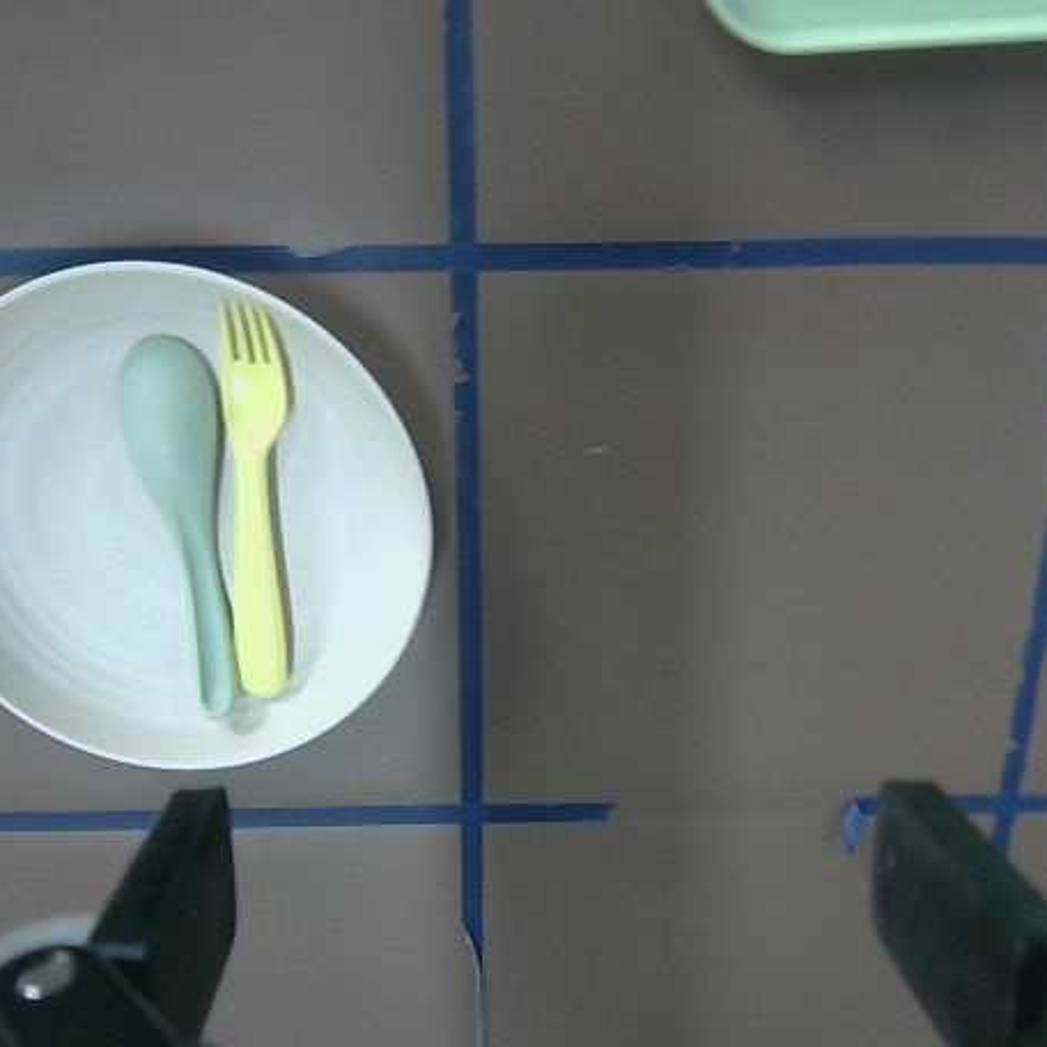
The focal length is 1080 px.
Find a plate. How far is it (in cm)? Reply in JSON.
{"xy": [21, 577], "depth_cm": 42.8}
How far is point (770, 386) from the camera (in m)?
0.413
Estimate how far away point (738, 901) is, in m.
0.493
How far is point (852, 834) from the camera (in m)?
0.480
